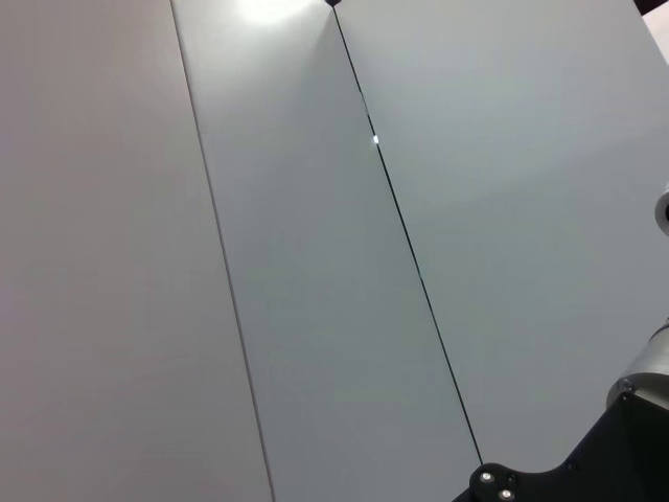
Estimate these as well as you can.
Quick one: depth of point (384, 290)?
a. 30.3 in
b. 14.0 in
a
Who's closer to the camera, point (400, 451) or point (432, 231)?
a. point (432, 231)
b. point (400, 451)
b
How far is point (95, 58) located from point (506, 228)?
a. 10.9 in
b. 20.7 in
b
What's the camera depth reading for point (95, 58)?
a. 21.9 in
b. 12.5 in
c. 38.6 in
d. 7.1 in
a
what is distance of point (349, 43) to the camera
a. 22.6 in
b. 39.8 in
b
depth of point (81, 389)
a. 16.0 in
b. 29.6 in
a
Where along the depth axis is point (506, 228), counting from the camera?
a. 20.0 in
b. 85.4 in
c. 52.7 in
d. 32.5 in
d
